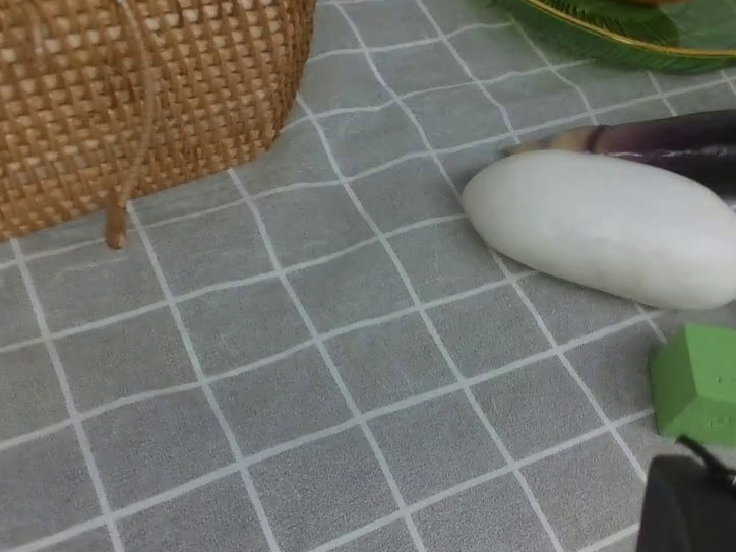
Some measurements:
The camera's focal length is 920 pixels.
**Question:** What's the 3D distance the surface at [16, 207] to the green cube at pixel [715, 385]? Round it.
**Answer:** Approx. 0.28 meters

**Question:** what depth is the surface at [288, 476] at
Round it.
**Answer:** Approx. 0.34 meters

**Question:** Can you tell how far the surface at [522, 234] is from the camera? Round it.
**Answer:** Approx. 0.39 meters

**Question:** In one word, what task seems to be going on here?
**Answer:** Unclear

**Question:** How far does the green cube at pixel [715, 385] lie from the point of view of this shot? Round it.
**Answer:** Approx. 0.35 meters

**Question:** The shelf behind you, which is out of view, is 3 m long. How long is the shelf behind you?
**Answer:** 3 m

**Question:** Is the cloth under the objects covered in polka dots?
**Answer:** No, it has a grid pattern.

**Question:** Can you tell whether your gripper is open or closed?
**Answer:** No, too little of the gripper is in view to tell whether it's open or closed.

